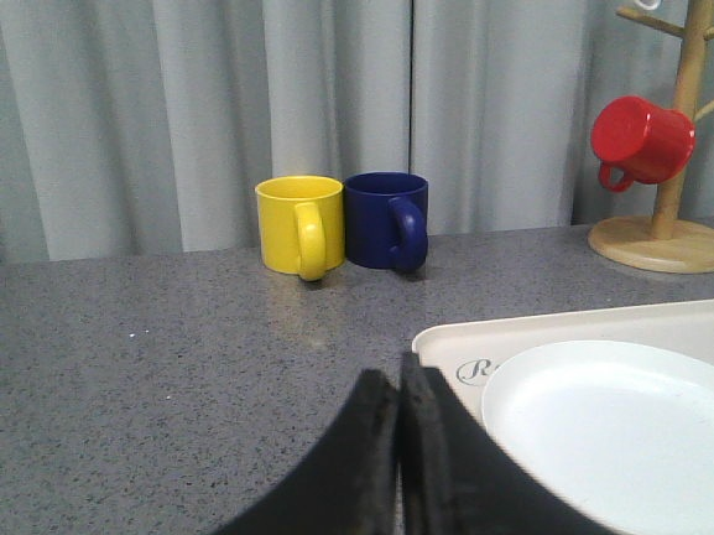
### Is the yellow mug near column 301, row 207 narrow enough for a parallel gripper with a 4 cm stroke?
no

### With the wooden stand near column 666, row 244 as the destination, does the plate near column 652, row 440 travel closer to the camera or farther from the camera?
farther

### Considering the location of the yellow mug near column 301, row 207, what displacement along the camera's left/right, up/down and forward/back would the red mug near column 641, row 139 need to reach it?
left 31.3 cm; down 5.9 cm; forward 2.6 cm

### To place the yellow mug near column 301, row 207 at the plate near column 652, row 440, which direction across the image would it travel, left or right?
right

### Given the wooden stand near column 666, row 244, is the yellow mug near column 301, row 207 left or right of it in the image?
left

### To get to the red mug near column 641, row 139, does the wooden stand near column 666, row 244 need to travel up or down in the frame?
up

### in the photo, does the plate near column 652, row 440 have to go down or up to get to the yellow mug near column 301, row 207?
up

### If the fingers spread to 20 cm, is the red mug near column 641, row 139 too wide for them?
no

